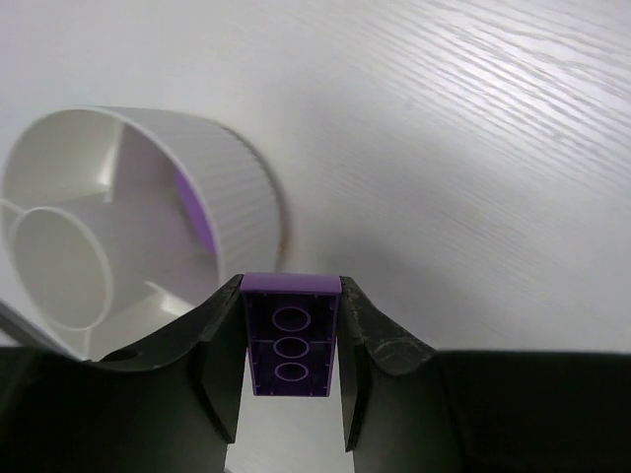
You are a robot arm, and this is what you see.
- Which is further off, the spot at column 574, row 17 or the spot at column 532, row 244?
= spot at column 532, row 244
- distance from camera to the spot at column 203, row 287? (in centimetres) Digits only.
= 21.1
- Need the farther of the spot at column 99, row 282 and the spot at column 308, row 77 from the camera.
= spot at column 308, row 77
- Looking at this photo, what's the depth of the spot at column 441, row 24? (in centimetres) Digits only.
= 20.5
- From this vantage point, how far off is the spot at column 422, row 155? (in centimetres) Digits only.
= 22.6
